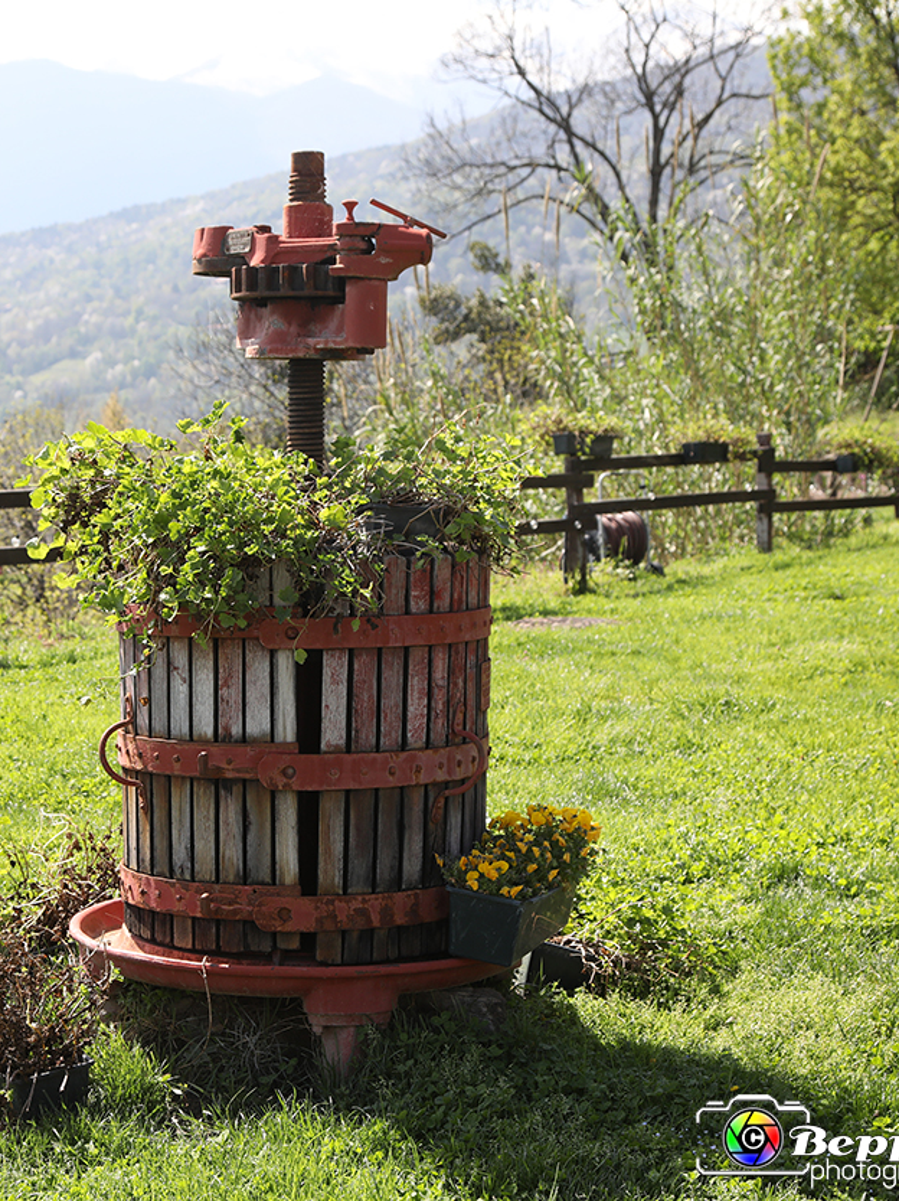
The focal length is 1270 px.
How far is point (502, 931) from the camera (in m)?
3.50
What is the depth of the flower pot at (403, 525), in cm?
359.0
